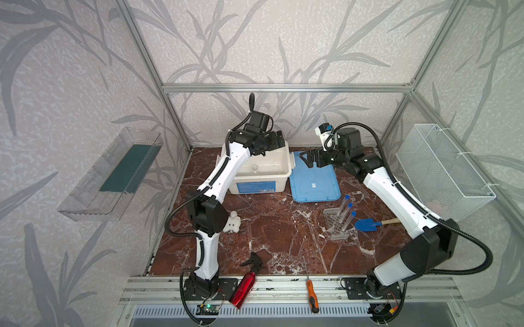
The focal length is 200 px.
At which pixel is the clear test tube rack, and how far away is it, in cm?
(333, 226), 91.2 cm
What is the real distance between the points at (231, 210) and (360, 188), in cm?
66.6
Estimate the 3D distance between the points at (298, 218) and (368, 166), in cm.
48.6
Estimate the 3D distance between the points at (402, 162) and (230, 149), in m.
0.757
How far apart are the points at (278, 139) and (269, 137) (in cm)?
3.6
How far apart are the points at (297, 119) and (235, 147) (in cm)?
64.0
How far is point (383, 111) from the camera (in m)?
1.103
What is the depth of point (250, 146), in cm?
60.8
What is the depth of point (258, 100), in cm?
104.4
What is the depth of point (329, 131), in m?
0.686
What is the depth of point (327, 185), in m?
1.054
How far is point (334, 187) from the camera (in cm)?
104.6
